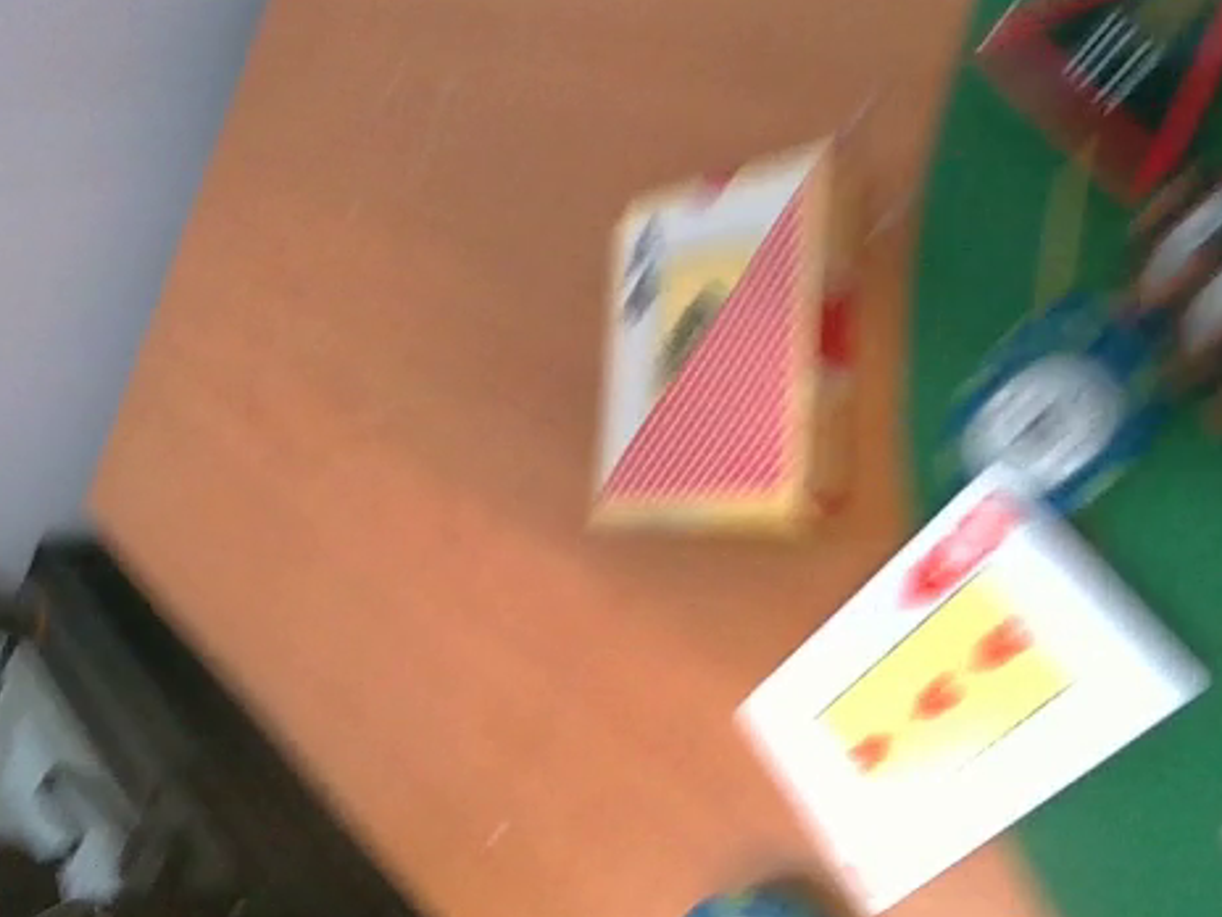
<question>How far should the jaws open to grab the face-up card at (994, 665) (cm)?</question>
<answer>6.2</answer>
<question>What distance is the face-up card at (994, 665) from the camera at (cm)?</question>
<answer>22.8</answer>
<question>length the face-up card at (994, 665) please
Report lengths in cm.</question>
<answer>9.2</answer>
